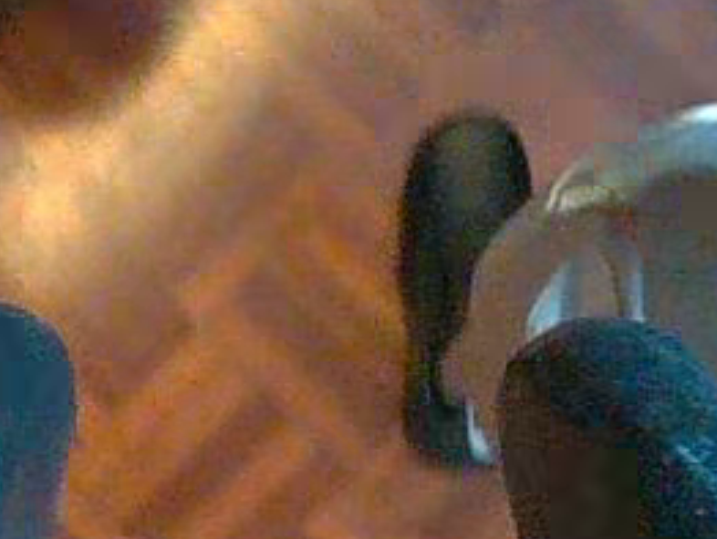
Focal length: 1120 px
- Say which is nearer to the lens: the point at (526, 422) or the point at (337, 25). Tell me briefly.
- The point at (526, 422), it seems.
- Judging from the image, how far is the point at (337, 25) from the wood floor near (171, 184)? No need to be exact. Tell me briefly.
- Around 130 millimetres.
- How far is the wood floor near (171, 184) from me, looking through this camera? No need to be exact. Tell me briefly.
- That's 634 millimetres.
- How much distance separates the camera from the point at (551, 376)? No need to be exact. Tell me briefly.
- Somewhere near 97 millimetres.
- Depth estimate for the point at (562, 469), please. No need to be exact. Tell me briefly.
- 93 millimetres.
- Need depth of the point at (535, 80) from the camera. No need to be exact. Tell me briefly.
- Depth: 636 millimetres.
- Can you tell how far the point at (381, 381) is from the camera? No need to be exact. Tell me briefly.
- About 640 millimetres from the camera.
